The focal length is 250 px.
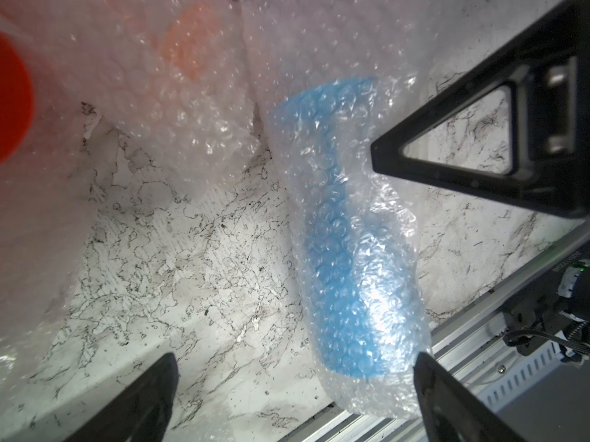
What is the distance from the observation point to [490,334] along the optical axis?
28.9cm

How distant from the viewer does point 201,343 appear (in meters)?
0.206

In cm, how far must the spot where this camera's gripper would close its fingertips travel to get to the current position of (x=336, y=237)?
8.0

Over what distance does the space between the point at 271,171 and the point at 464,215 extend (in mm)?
206

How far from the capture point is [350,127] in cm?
13.9

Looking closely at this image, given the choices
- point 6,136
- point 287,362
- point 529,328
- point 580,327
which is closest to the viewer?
point 6,136

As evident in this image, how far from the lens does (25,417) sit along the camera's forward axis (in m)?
0.179

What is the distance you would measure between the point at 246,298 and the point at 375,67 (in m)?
0.179

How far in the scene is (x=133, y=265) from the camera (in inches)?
7.31

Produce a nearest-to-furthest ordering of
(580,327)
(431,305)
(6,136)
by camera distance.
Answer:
(6,136)
(431,305)
(580,327)

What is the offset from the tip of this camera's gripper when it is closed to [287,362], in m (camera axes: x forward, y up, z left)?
(0.133, -0.071, 0.005)

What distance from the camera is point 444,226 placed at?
0.837 ft

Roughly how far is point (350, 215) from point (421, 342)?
0.097 m

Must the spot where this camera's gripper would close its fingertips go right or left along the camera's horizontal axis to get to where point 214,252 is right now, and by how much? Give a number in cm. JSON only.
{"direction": "left", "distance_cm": 6.4}

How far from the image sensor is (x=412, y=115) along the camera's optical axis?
0.350 ft

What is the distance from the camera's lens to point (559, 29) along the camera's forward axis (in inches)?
2.91

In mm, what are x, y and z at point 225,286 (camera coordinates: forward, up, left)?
(205, -52, 58)

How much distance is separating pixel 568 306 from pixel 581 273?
0.129ft

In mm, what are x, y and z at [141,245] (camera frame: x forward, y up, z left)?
(186, -18, 117)

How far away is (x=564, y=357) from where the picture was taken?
32.4 centimetres

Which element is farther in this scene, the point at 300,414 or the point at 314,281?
the point at 300,414

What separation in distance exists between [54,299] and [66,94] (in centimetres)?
13.5

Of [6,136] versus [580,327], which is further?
[580,327]

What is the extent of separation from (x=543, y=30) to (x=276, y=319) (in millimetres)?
218

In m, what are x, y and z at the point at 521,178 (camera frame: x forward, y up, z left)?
(0.089, 0.014, -0.079)

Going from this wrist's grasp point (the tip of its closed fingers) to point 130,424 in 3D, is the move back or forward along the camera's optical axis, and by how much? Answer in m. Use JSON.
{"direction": "back", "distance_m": 0.021}

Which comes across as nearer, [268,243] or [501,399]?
[268,243]
